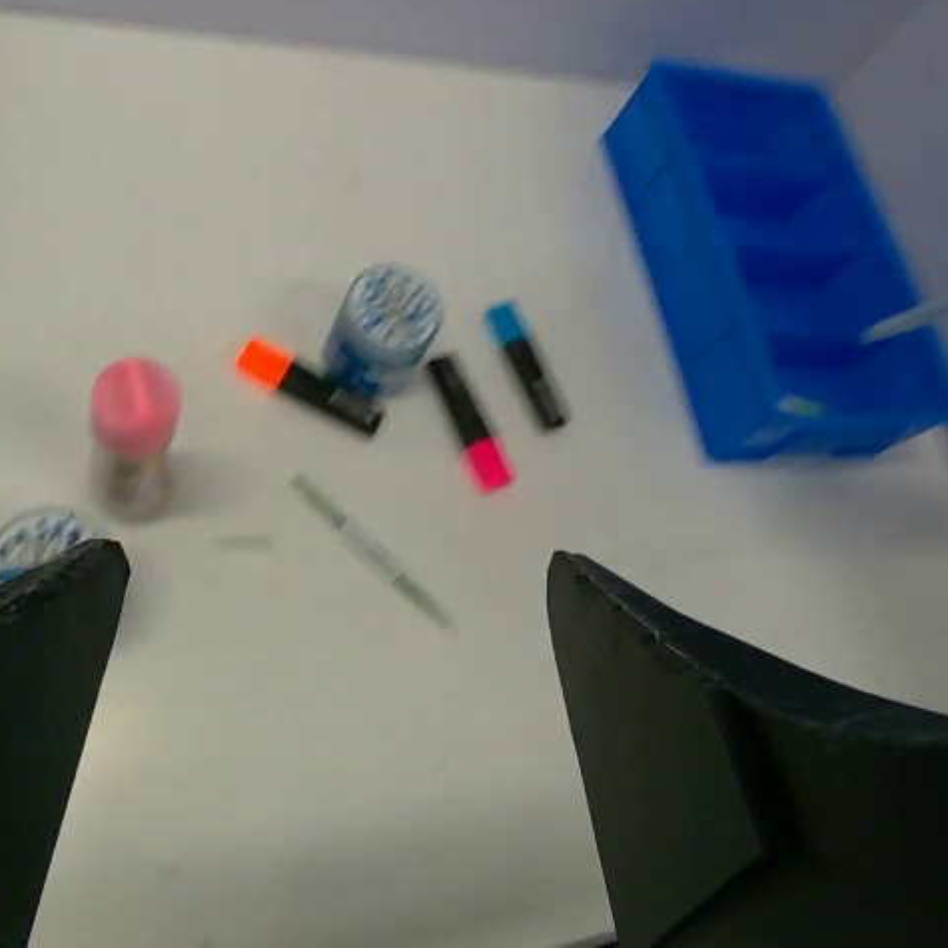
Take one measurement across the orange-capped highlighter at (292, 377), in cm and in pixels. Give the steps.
Actual size ≈ 10.6 cm
Edges: (239, 351), (380, 422)
Size in the image = sqrt((380 - 239)^2 + (422 - 351)^2) = 158 px
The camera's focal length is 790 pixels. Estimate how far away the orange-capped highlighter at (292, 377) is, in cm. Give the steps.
Distance from the camera = focal length * actual size / size in the image = 790 * 10.6 / 158 = 53.0 cm
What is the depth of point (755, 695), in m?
0.078
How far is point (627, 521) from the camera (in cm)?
57.5
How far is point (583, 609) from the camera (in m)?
0.125
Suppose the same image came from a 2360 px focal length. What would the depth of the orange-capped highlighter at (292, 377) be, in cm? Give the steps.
Distance from the camera = focal length * actual size / size in the image = 2360 * 10.6 / 158 = 158.3 cm
